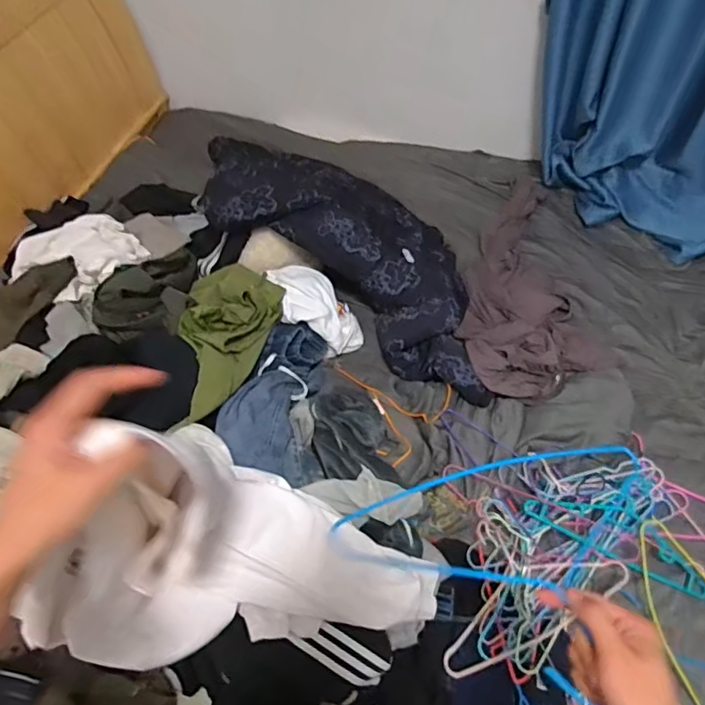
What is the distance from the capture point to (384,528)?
905 mm

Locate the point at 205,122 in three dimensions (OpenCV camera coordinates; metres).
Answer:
(-0.468, -0.744, 1.719)

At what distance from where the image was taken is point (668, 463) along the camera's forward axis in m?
1.091

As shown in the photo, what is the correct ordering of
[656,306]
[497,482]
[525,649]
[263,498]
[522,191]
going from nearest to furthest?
1. [263,498]
2. [525,649]
3. [497,482]
4. [656,306]
5. [522,191]

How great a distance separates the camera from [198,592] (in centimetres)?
74.7

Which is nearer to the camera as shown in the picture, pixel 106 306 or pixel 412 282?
pixel 106 306

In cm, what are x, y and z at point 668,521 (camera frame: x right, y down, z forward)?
(67.3, 35.9, 102.6)

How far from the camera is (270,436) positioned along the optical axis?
36.50 inches

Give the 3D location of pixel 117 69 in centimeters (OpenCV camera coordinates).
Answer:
(-70.7, -86.1, 164.1)

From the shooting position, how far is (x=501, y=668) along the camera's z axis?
0.880m

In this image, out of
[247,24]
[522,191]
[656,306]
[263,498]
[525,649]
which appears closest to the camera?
[263,498]

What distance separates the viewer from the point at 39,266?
4.030 ft

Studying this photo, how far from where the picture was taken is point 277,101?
1.894 meters

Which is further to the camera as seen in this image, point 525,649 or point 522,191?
point 522,191

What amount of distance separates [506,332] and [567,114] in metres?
0.686

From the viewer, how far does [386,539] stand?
0.895 m

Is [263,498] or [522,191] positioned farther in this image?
[522,191]

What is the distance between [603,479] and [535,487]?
0.489 feet

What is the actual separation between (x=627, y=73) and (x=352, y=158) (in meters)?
0.976

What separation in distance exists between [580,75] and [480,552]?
1.224 metres

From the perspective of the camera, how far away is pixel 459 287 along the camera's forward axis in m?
1.288

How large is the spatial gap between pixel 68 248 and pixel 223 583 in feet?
2.995

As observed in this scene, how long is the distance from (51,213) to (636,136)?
1615mm
